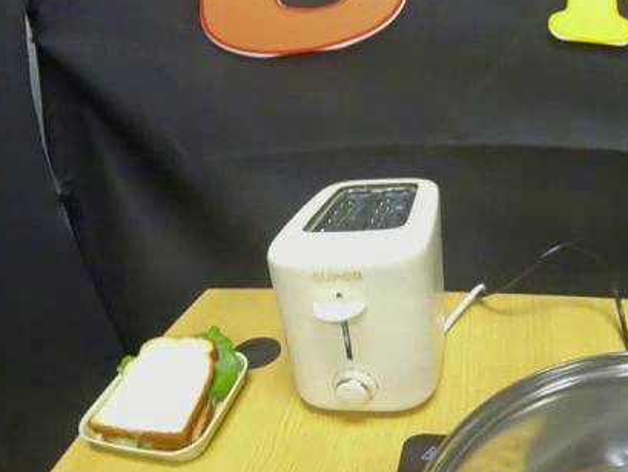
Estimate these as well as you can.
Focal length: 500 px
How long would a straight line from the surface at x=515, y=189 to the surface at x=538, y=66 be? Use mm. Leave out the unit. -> 191
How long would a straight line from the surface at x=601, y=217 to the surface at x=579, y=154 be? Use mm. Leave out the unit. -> 104
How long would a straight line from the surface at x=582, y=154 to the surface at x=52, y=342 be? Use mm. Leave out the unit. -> 791
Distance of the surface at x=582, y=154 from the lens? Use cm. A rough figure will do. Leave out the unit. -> 56
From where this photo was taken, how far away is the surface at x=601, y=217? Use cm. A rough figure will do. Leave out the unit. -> 58
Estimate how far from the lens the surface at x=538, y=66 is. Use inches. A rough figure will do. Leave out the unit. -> 22
